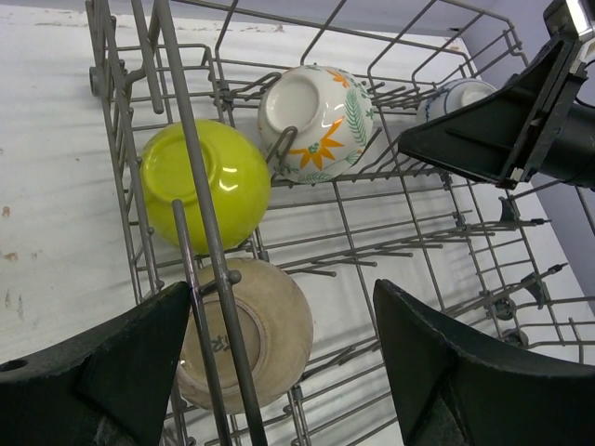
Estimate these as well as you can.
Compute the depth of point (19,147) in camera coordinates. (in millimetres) I'd say 303 millimetres.
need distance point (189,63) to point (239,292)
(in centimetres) ~28.9 centimetres
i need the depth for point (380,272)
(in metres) Approximately 0.419 metres.
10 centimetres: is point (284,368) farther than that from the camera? yes
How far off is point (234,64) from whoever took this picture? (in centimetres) I'd estimate 42.7 centimetres.
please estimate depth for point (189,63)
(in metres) The depth is 0.396 metres.
